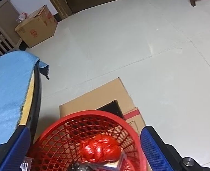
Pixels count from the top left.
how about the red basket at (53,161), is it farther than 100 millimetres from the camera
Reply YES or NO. YES
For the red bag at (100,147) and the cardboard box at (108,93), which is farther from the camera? the cardboard box
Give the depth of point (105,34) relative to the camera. ~1634 millimetres
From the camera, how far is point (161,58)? ~1138 millimetres
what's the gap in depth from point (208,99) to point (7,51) ~1212 millimetres
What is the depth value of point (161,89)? ~982 millimetres
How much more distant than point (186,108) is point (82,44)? ~856 millimetres
